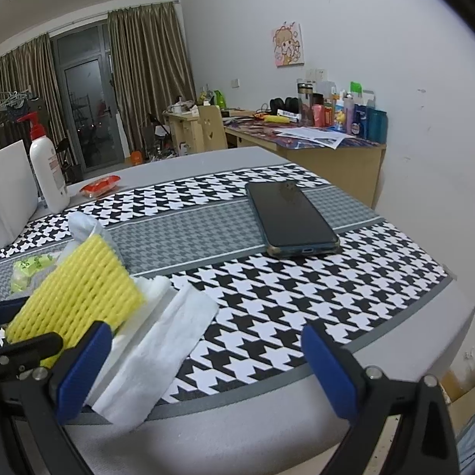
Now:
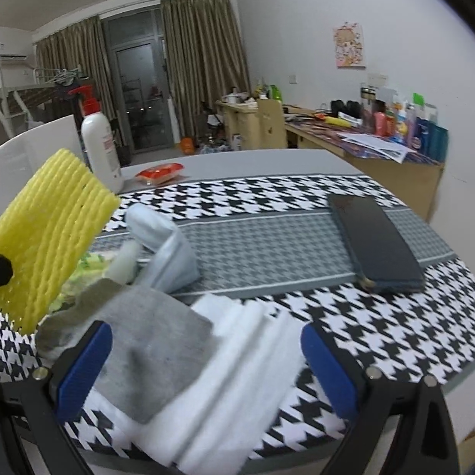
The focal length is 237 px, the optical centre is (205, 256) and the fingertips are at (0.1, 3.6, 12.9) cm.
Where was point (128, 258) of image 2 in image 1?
[67, 254]
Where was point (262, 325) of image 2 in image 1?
[166, 295]
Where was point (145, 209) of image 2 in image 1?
[81, 215]
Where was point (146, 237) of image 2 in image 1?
[82, 238]
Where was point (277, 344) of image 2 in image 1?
[179, 308]
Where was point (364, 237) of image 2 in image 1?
[274, 213]
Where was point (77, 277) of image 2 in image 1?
[32, 274]
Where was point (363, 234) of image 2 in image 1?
[274, 211]
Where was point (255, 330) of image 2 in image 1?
[160, 300]
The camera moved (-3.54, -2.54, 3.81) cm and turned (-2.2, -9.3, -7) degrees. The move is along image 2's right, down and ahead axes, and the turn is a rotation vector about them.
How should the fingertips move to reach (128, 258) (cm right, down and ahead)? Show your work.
Same point in image 1: (67, 254)
Lens distortion: too large to triangulate
Depth ≈ 18.4 cm
Right of the camera ≈ -6.3 cm
Down from the camera ≈ 0.1 cm
From the fingertips = (right, down, depth) - fingertips = (-6.3, 0.1, 18.4) - (0.1, 3.6, 12.9) = (-6.4, -3.5, 5.5) cm
If I closed now, would that point be between the fingertips? no
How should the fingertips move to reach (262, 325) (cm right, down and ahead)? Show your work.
Same point in image 1: (166, 295)
Lens distortion: small
Without the rotation = (166, 295) rotated by (2.2, 9.3, 7) degrees = (201, 283)
Disparity in x = 201 - 262 = -61 px
Pixels from centre = 201 - 205 = -4 px
Depth = (focal length × move right - pixels from centre × move ahead) / disparity = (237 × (-3.54) - (-4) × 3.81) / (-61) = (-838.98 - (-15.24)) / (-61) = -823.74 / (-61) = 13.5 cm
Right of the camera ≈ 3.4 cm
Down from the camera ≈ 4.2 cm
From the fingertips = (right, down, depth) - fingertips = (3.4, 4.2, 13.5) - (0.1, 3.6, 12.9) = (3.3, 0.6, 0.6) cm
If I closed now, would that point be between the fingertips? maybe
